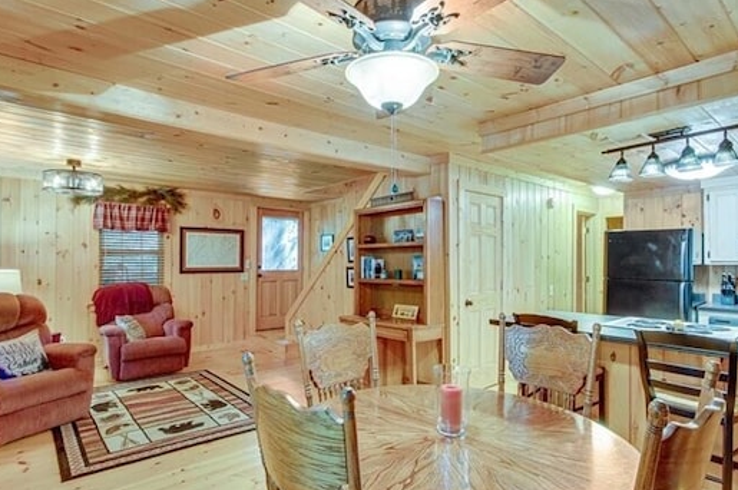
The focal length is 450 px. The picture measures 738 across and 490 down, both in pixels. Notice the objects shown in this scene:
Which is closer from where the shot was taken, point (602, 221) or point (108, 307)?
point (108, 307)

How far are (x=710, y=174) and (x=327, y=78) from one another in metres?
2.38

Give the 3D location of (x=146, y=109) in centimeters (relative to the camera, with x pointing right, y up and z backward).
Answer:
(-128, 78, -262)

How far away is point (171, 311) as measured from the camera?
18.5 ft

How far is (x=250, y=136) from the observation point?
10.0 ft

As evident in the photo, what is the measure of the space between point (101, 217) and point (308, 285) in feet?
9.29

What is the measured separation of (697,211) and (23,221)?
25.2 feet

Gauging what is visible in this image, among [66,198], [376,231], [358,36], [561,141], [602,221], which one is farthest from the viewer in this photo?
[602,221]

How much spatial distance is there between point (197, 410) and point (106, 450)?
869 millimetres

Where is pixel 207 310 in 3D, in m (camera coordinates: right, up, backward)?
(-2.35, -0.95, -6.56)

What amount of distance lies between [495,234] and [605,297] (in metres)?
1.64

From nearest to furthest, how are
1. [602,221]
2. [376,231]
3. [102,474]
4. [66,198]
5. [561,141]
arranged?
[102,474]
[561,141]
[376,231]
[66,198]
[602,221]

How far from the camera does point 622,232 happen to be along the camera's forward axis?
4.98 metres

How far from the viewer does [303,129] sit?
334 cm

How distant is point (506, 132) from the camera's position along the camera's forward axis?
3.20 metres

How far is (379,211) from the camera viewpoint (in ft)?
14.4

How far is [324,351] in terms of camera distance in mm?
2216

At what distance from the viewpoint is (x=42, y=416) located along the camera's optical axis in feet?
11.2

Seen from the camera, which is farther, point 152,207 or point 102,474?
point 152,207

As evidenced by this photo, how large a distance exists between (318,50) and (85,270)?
16.5 feet

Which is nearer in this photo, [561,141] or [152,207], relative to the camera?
[561,141]

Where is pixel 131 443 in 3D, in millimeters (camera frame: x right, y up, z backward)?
(-1699, -1421, -3231)

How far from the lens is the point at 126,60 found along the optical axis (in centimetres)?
226
